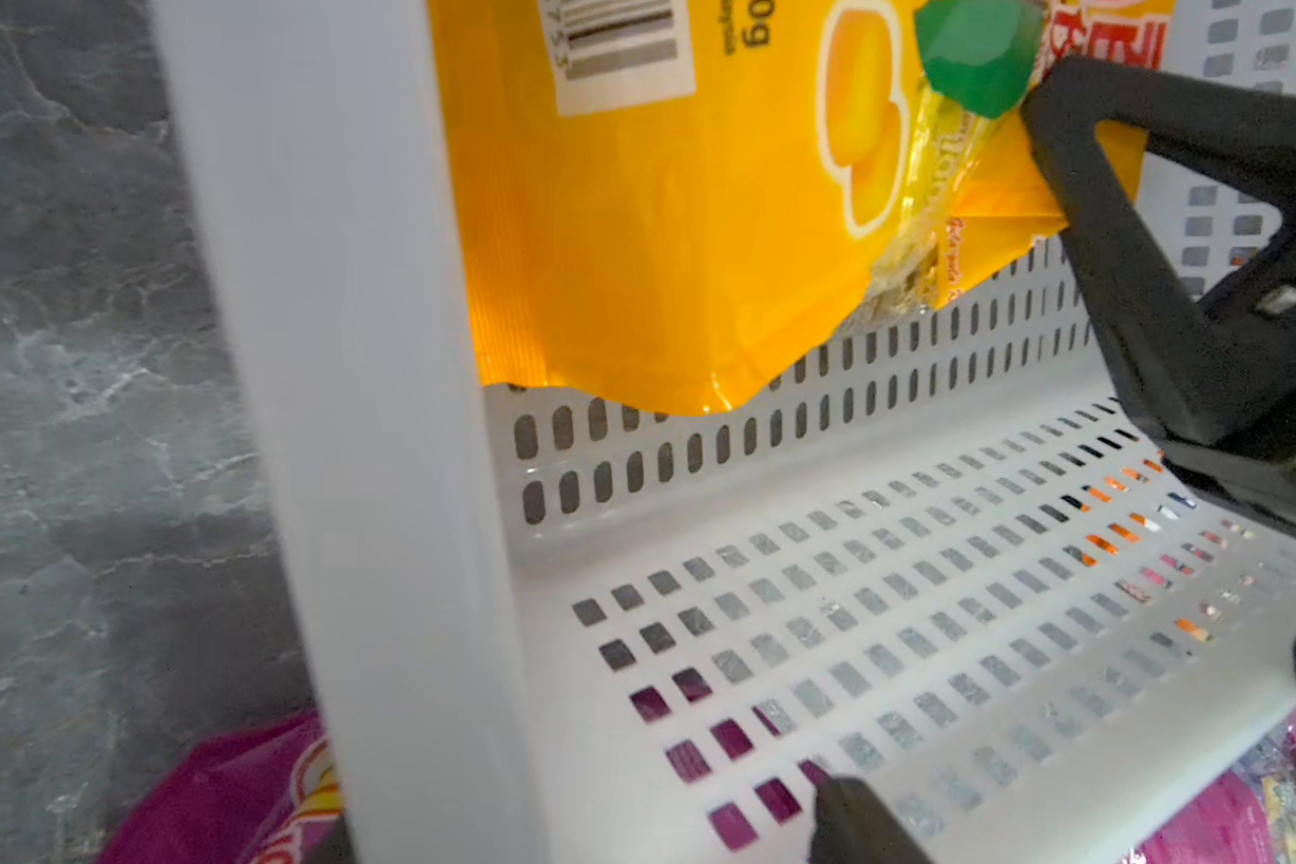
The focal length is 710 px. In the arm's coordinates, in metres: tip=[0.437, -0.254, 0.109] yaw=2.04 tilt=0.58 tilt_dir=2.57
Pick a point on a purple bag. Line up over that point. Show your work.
Purple bag: at (204, 856)
Going straight down, the gripper lands at: (422, 576)
Error right in the picture ≈ -0.050 m
Error up in the picture ≈ -0.030 m
Picture right, in the arm's axes = (cos(yaw), sin(yaw)) = (cos(2.04), sin(2.04)) = (-0.452, 0.892)
Picture up, in the arm's axes = (-sin(yaw), cos(yaw)) = (-0.892, -0.452)
Move = error right × picture right + error up × picture up = -0.050 × (-0.452, 0.892) + (-0.030) × (-0.892, -0.452) = (0.049, -0.031) m
Target = tip + move = (0.437, -0.254) + (0.049, -0.031) = (0.486, -0.285) m
Length of the move = √(0.049² + (-0.031)²) = 0.058 m
Already lined up (within 0.02 m)? 0.058 ≥ 0.02, so no
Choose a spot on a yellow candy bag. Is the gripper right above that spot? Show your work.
Yellow candy bag: at (710, 152)
Going straight down, the gripper lands at: (422, 576)
Error right in the picture ≈ 0.019 m
Error up in the picture ≈ 0.082 m
Picture right, in the arm's axes = (cos(yaw), sin(yaw)) = (cos(2.04), sin(2.04)) = (-0.452, 0.892)
Picture up, in the arm's axes = (-sin(yaw), cos(yaw)) = (-0.892, -0.452)
Move = error right × picture right + error up × picture up = 0.019 × (-0.452, 0.892) + 0.082 × (-0.892, -0.452) = (-0.082, -0.020) m
Target = tip + move = (0.437, -0.254) + (-0.082, -0.020) = (0.355, -0.274) m
Length of the move = √((-0.082)² + (-0.020)²) = 0.084 m
Lined up (within 0.02 m)? 0.084 ≥ 0.02, so no
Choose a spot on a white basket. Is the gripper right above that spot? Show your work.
White basket: at (689, 521)
Going straight down, the gripper lands at: (422, 576)
Error right in the picture ≈ 0.065 m
Error up in the picture ≈ 0.007 m
Picture right, in the arm's axes = (cos(yaw), sin(yaw)) = (cos(2.04), sin(2.04)) = (-0.452, 0.892)
Picture up, in the arm's axes = (-sin(yaw), cos(yaw)) = (-0.892, -0.452)
Move = error right × picture right + error up × picture up = 0.065 × (-0.452, 0.892) + 0.007 × (-0.892, -0.452) = (-0.036, 0.055) m
Target = tip + move = (0.437, -0.254) + (-0.036, 0.055) = (0.401, -0.199) m
Length of the move = √((-0.036)² + 0.055²) = 0.066 m
Lined up (within 0.02 m)? 0.066 ≥ 0.02, so no
